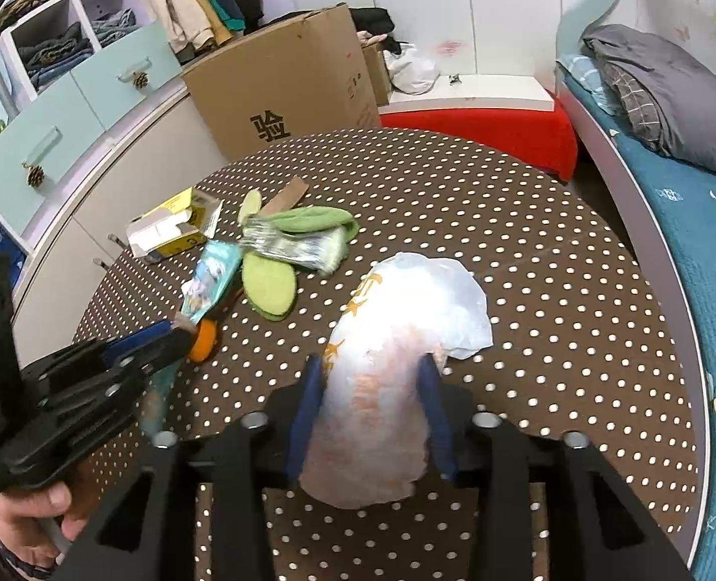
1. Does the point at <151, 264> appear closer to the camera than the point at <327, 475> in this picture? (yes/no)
no
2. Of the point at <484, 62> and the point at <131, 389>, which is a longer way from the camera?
Probably the point at <484, 62>.
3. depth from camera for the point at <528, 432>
Looks like 0.117 m.
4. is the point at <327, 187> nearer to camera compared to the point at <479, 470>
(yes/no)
no
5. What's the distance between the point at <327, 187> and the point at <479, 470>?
It comes to 0.242 m.
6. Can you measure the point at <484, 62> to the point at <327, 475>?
I'd say 1.499 m.
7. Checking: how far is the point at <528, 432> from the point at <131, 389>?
~0.186 m
